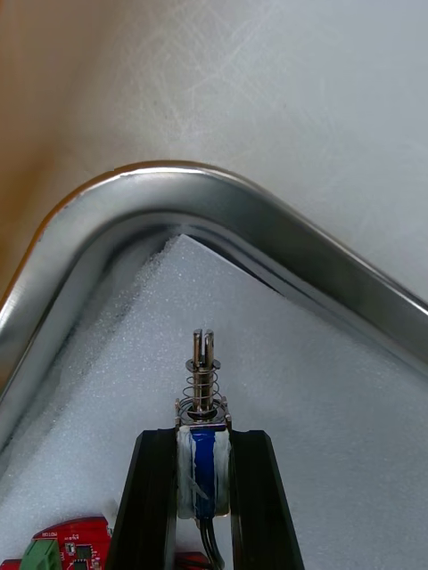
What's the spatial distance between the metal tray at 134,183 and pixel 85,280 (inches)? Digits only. 1.3
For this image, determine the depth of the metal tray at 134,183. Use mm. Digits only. 78
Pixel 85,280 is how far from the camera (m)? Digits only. 0.095
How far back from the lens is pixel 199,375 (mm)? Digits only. 98
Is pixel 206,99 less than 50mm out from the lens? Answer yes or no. No
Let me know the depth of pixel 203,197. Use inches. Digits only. 3.1
